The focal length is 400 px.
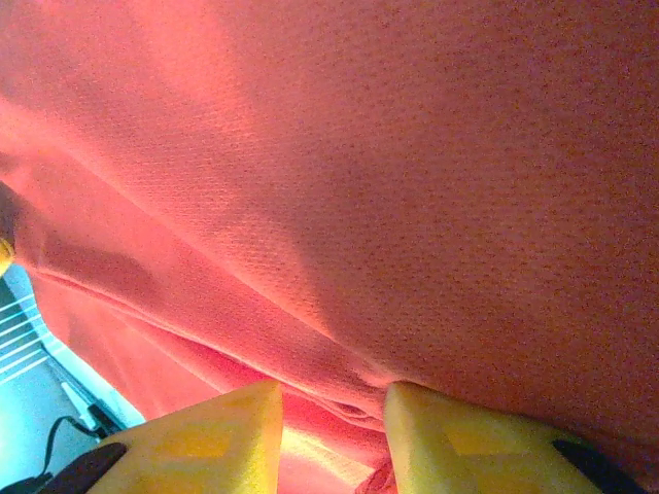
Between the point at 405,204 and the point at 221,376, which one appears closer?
the point at 405,204

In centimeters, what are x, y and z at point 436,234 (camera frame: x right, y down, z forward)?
(1.9, -0.3, 7.2)

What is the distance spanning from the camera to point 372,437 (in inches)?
4.47

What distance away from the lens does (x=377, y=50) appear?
6.4cm

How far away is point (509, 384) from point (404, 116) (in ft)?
0.172

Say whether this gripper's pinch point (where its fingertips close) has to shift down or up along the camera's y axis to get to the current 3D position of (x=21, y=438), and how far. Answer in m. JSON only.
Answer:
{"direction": "down", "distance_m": 0.267}

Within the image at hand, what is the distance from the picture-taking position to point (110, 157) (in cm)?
12.2

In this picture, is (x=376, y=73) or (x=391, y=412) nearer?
(x=376, y=73)

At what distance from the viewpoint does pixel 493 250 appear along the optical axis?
67mm

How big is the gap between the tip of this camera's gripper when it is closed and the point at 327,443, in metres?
0.038

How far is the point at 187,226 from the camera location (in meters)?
0.110

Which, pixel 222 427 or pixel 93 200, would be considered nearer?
pixel 222 427

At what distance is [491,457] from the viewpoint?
0.205ft

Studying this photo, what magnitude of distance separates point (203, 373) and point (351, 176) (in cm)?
10.4

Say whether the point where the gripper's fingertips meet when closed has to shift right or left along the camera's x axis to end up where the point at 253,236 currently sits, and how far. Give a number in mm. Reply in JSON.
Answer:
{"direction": "left", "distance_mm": 20}

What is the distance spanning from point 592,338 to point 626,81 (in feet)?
0.123

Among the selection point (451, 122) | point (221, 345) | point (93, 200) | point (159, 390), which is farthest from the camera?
point (159, 390)

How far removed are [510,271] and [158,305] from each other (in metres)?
0.118

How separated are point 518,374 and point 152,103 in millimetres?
108

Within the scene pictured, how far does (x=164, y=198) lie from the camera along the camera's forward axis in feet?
0.370

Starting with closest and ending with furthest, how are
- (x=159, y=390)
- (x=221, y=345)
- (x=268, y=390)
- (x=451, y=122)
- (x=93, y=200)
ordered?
(x=451, y=122)
(x=268, y=390)
(x=221, y=345)
(x=93, y=200)
(x=159, y=390)

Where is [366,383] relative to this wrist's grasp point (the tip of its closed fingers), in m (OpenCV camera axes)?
(0.007, -0.002, 0.006)

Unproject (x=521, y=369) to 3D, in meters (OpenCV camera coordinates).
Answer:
(0.035, 0.022, 0.073)

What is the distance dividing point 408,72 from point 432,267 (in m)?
0.034

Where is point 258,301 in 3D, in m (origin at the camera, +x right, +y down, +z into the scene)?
(-0.021, 0.014, 0.117)

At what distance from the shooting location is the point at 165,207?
0.114 metres

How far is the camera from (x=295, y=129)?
0.081 metres
